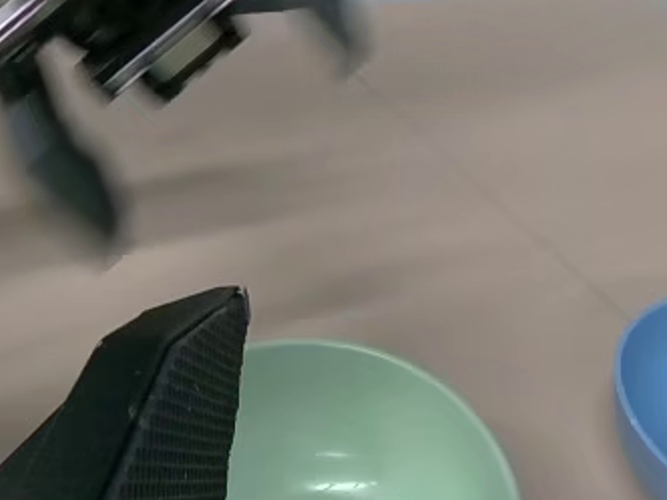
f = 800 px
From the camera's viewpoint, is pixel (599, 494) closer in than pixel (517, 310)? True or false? true
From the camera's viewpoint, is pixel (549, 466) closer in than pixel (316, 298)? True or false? true
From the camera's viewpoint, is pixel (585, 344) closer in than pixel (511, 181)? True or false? true
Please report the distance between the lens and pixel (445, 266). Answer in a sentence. The photo places pixel (445, 266) at a depth of 17.1 inches.
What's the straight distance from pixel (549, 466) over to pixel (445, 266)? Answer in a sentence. The direct distance between pixel (549, 466) and pixel (445, 266) works out to 5.6 inches.
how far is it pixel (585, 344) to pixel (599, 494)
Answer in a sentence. The actual distance between pixel (585, 344) and pixel (599, 494) is close to 3.7 inches.
